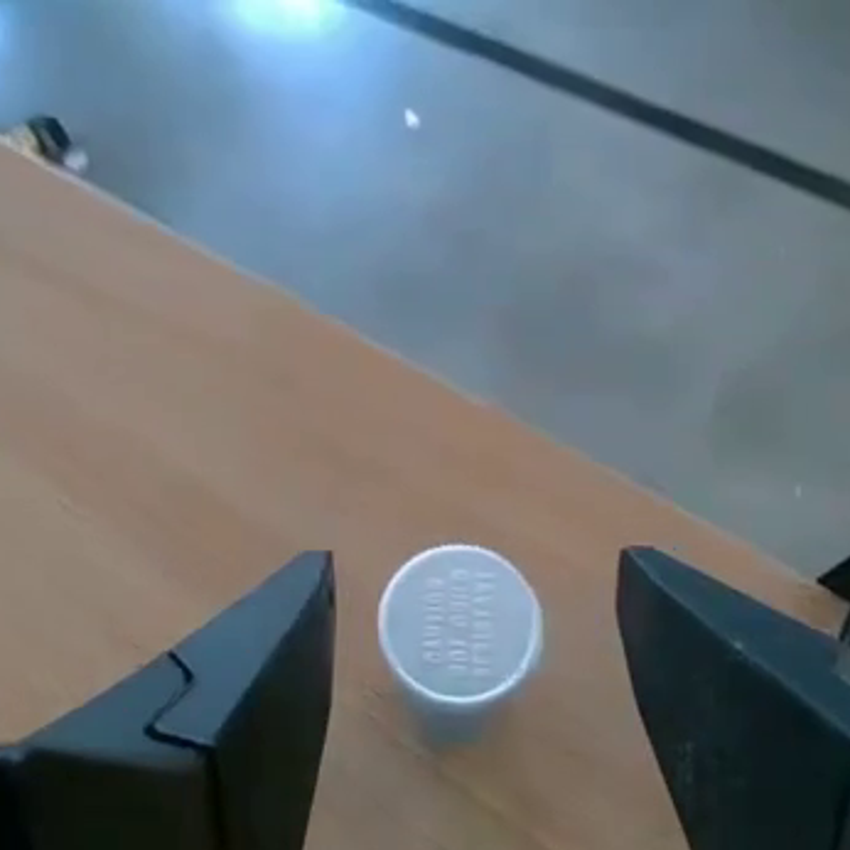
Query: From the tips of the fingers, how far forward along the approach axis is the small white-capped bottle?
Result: about 16 mm
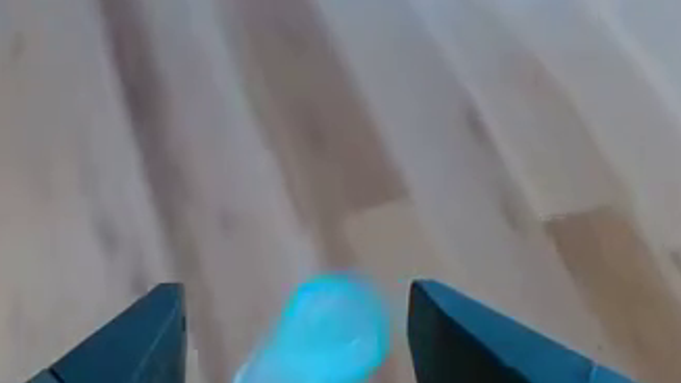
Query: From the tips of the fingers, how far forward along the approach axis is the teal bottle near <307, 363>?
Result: about 20 mm
